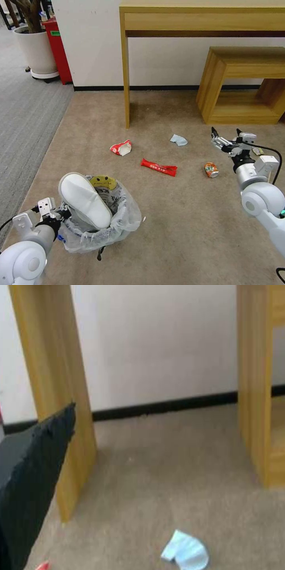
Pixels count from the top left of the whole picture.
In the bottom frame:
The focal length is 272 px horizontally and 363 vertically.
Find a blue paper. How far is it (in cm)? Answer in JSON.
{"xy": [185, 553], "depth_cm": 68.6}
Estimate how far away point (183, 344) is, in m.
1.35
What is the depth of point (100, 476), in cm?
104.5
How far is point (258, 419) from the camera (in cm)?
86.9
